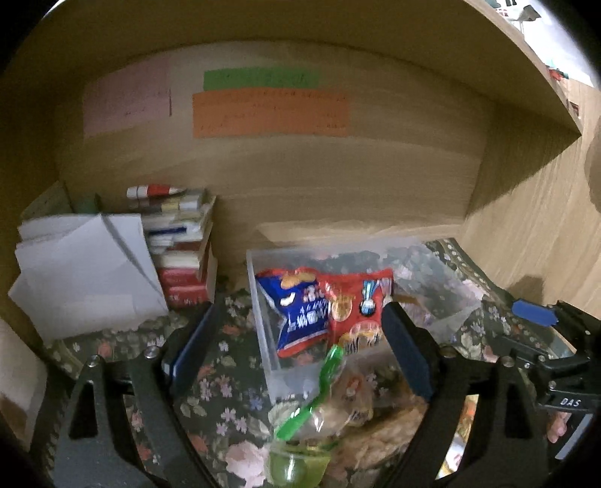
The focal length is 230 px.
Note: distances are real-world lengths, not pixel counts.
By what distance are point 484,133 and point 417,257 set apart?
303 millimetres

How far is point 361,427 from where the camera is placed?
0.139 meters

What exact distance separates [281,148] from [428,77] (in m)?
0.258

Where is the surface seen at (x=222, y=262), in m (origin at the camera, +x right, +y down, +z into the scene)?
(-0.127, 0.030, 0.364)

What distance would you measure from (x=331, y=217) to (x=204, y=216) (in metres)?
0.199

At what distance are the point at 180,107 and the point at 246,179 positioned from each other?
13.5 centimetres

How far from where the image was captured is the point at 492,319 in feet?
0.863

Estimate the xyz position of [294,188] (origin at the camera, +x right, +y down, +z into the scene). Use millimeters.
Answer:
(-9, -78, 322)

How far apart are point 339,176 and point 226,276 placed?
226 millimetres

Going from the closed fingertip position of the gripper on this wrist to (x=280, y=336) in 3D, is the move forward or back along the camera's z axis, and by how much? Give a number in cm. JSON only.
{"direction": "forward", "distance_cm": 9.6}

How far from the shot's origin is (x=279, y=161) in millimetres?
294

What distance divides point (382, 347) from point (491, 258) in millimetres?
369

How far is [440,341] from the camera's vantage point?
0.237m

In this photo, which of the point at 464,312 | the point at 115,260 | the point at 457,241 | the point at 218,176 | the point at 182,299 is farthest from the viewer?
the point at 457,241

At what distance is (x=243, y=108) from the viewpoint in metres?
0.243

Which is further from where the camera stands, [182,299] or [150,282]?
[182,299]

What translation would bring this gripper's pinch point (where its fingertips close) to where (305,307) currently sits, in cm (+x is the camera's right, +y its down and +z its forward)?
(0.5, 3.1, 10.4)

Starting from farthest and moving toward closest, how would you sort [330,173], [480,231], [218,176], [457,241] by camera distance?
1. [457,241]
2. [480,231]
3. [330,173]
4. [218,176]

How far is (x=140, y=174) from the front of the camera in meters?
0.253

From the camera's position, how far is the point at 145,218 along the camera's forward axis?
8.52 inches

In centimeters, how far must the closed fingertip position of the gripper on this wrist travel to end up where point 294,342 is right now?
11.8

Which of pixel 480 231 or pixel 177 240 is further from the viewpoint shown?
pixel 480 231

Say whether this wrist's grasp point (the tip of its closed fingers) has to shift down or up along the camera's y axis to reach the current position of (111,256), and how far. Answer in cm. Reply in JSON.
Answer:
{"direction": "up", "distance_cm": 2.2}

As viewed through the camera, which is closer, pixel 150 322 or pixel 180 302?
pixel 150 322

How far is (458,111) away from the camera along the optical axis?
28.1cm

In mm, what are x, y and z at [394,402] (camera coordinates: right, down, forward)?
(98, 166, 184)

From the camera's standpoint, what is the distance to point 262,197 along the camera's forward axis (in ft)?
1.051
